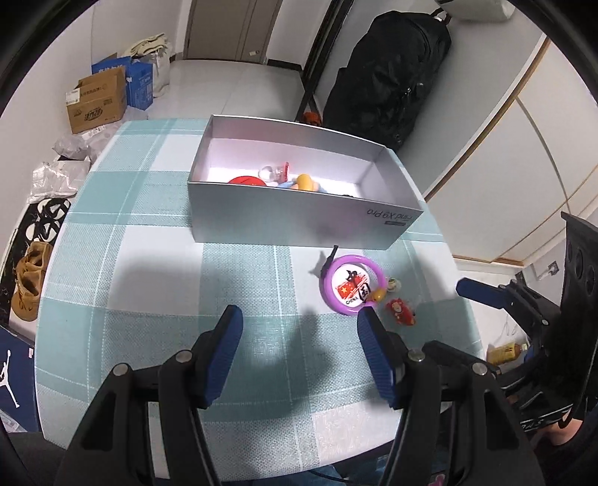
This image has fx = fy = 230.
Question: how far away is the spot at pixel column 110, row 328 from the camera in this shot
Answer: Approx. 0.114 m

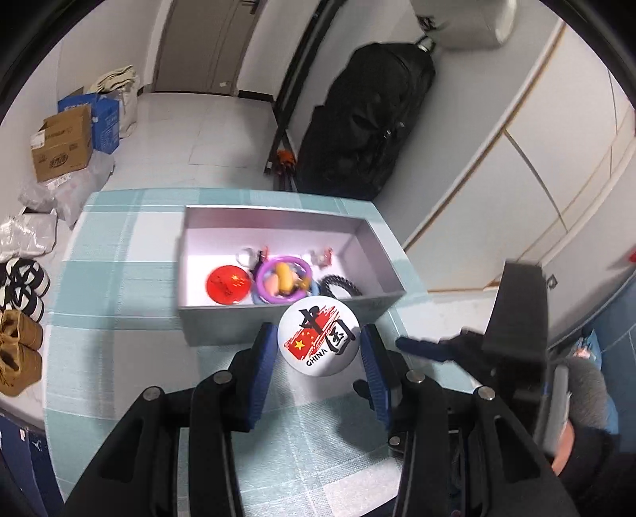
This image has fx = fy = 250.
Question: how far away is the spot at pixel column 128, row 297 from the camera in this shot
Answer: Approx. 0.167 m

